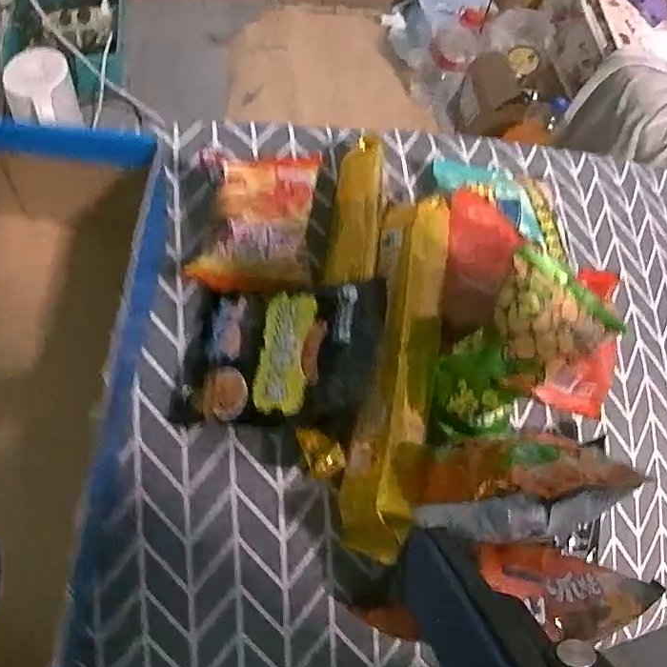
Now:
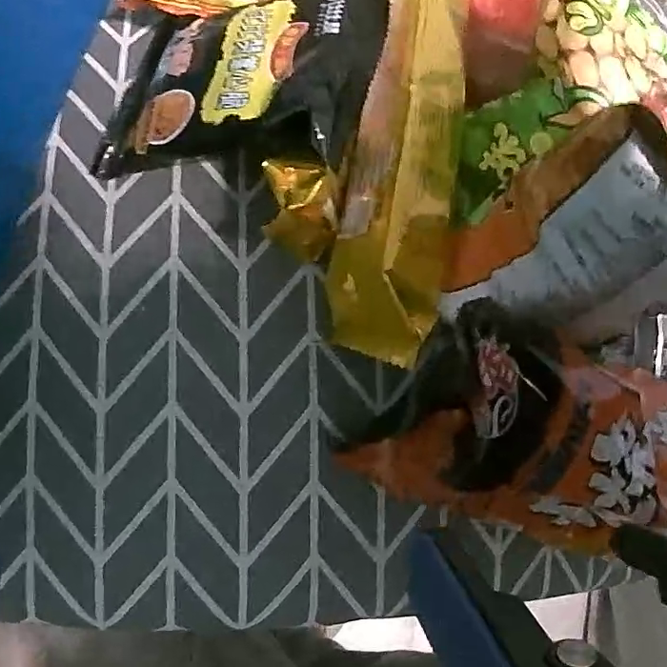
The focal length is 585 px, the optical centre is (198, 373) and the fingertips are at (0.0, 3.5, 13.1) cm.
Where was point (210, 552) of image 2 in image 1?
out of view
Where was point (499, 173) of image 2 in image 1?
[459, 416]
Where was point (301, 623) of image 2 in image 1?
out of view
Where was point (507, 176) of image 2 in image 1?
[464, 423]
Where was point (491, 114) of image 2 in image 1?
[457, 363]
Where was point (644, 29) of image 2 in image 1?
[578, 298]
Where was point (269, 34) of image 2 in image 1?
[298, 332]
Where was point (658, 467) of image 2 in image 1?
[554, 615]
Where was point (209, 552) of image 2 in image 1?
out of view
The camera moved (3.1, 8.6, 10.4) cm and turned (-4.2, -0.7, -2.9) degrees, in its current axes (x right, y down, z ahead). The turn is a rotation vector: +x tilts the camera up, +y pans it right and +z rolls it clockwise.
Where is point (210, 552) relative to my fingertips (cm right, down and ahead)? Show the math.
Match in image 1: out of view, so can't triangulate
Estimated depth ≈ 20.8 cm
Right of the camera ≈ 0.4 cm
Down from the camera ≈ 6.6 cm
Offset = (right, down, depth) − fingertips = (0.4, 6.6, 20.8) − (0.0, 3.5, 13.1) = (0.4, 3.1, 7.7) cm
Between the fingers? no
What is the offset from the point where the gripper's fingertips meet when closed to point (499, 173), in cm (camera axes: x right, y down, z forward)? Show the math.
Match in image 1: (459, 416)
Lens distortion: too large to triangulate
Estimated depth ≈ 19.5 cm
Right of the camera ≈ 11.6 cm
Down from the camera ≈ -7.7 cm
Offset = (right, down, depth) − fingertips = (11.6, -7.7, 19.5) − (0.0, 3.5, 13.1) = (11.6, -11.2, 6.4) cm
Between the fingers? no
